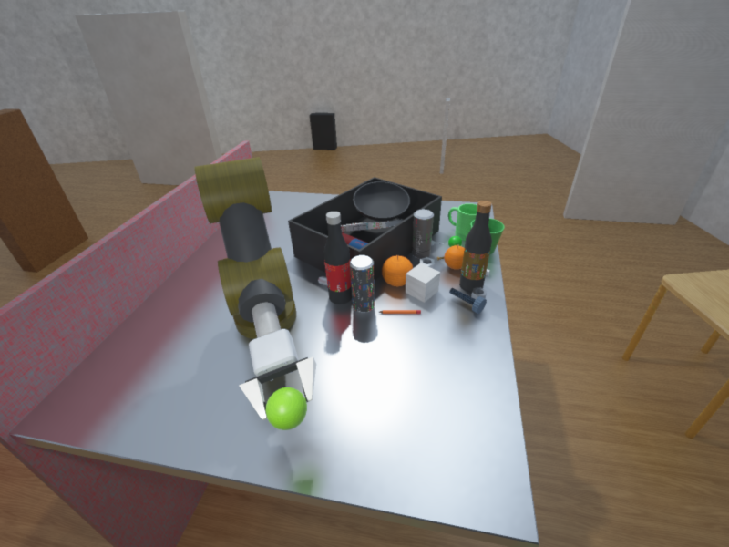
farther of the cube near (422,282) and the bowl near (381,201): the bowl
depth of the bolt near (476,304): 88 cm
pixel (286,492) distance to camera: 59 cm
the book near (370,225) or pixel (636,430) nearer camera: the book near (370,225)
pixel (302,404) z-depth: 56 cm
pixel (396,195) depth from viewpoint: 116 cm
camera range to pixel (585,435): 146 cm
